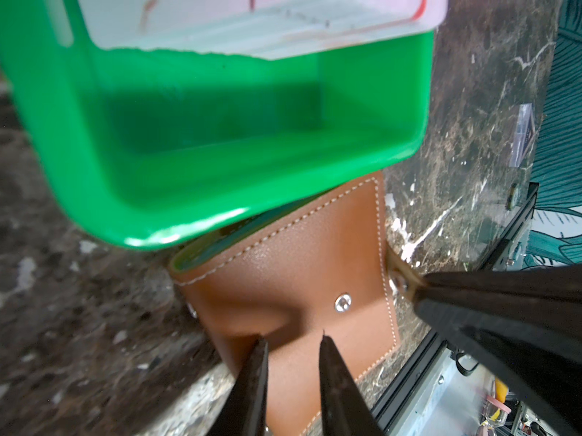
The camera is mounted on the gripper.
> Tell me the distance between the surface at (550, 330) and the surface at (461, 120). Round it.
18cm
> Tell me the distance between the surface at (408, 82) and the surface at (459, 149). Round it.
17cm
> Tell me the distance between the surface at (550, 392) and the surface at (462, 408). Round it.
46cm
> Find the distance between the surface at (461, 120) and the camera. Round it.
20cm
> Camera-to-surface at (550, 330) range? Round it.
7cm
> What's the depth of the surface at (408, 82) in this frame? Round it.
8cm
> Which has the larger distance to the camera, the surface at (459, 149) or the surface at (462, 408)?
the surface at (462, 408)
